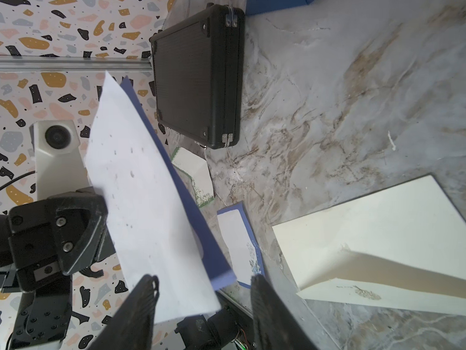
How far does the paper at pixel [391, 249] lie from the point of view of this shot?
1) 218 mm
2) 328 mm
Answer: 1
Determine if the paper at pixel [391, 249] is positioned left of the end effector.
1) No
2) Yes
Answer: 1
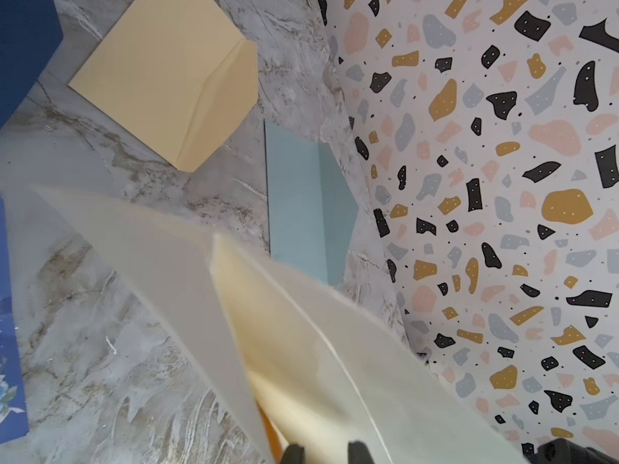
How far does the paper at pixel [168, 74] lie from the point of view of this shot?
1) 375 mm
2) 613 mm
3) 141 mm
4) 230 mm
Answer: 1
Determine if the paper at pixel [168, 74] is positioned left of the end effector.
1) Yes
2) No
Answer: 1
